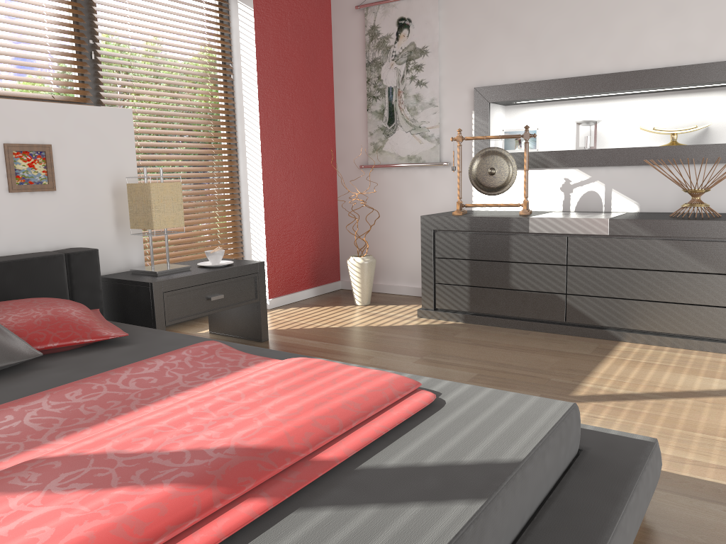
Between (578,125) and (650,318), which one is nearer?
(650,318)

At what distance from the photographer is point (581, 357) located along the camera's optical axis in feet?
9.44

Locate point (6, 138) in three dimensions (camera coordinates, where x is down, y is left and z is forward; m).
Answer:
(-0.55, 1.46, 2.58)

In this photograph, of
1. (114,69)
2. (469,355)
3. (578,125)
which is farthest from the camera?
(578,125)

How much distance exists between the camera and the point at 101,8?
10.7ft

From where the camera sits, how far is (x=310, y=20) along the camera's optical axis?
4.28 meters

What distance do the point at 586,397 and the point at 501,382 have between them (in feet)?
1.12

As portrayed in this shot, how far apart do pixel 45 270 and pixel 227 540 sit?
1969 mm

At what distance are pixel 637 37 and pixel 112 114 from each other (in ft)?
9.03

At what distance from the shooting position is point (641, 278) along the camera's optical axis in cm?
304

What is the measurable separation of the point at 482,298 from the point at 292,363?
202 cm

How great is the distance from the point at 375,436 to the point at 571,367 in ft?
5.55

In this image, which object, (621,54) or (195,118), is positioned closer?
(621,54)

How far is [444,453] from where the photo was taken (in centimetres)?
124

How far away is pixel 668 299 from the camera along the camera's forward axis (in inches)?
117

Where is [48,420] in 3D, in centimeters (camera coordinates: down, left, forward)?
(33, 70, 139)

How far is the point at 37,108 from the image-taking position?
2677 millimetres

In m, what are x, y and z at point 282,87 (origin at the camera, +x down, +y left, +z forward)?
(-1.20, 0.52, 4.09)

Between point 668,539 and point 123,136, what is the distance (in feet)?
9.02

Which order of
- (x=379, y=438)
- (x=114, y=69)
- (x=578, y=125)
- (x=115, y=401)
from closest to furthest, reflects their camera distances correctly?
(x=379, y=438) → (x=115, y=401) → (x=114, y=69) → (x=578, y=125)

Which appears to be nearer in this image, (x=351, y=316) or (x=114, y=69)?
(x=114, y=69)

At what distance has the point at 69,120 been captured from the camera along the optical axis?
2796 mm

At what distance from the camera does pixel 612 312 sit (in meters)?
3.14
